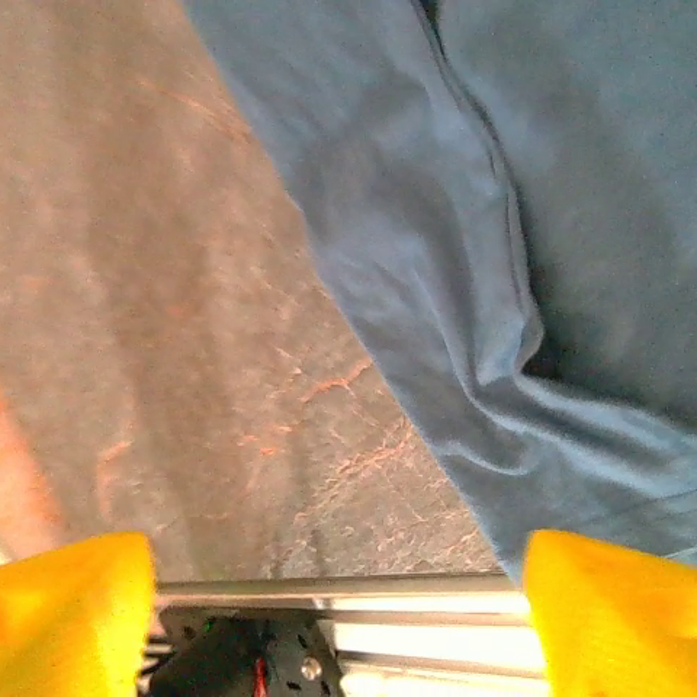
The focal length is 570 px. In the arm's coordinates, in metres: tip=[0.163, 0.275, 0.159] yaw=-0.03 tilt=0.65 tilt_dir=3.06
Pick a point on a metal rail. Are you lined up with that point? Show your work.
Metal rail: pixel (344, 584)
Where the gripper would land, going straight down: (590, 306)
Gap right in the image ≈ -0.104 m
Gap up in the image ≈ -0.197 m
Image right, in the arm's axes = (cos(yaw), sin(yaw)) = (cos(-0.03), sin(-0.03)) = (1.000, -0.030)
Image up, in the arm's axes = (-sin(yaw), cos(yaw)) = (0.030, 1.000)
Move = gap right · image right + gap up · image up = -0.104 · (1.000, -0.030) + (-0.197) · (0.030, 1.000) = (-0.110, -0.194) m
Target = tip + move = (0.163, 0.275) + (-0.110, -0.194) = (0.053, 0.081) m
Length of the move = √((-0.110)² + (-0.194)²) = 0.223 m
Lined up (within 0.02 m)? 0.223 ≥ 0.02, so no
